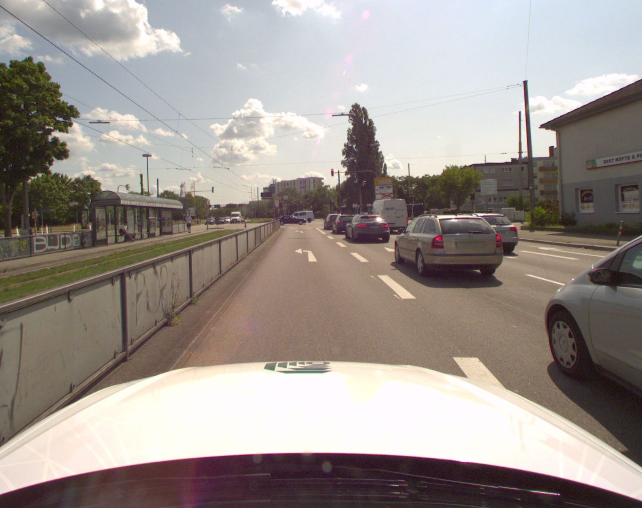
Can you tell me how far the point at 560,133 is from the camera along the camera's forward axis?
85.4 ft

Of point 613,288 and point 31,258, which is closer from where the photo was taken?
point 613,288

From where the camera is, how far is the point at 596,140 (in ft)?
76.4

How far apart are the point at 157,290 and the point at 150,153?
65.4 m

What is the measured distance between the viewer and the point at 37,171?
26.6 meters

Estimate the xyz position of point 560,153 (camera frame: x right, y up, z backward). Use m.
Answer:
(15.14, 6.43, -26.40)

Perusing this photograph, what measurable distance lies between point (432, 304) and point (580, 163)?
23.2m

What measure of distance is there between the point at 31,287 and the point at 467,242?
999 cm

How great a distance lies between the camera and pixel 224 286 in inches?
318

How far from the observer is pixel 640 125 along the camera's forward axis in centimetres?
2045

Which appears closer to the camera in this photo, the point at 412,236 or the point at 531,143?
the point at 412,236

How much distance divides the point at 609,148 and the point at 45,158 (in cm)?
3641

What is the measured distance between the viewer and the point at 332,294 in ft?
25.3

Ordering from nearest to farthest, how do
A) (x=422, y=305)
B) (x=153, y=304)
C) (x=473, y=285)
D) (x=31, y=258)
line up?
1. (x=153, y=304)
2. (x=422, y=305)
3. (x=473, y=285)
4. (x=31, y=258)

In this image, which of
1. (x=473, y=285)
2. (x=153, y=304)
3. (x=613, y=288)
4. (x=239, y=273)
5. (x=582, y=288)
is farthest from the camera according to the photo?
(x=239, y=273)

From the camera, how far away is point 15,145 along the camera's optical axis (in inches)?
1003

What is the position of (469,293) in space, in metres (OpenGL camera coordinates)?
(2.66, -0.67, -7.72)

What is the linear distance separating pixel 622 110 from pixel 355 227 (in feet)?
49.0

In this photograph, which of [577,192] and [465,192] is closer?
[577,192]

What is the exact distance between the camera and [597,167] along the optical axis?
2348 cm

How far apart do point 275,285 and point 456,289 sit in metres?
3.63

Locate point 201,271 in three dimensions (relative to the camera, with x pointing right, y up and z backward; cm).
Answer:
(-223, -31, -732)

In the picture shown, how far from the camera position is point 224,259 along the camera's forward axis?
31.7 feet
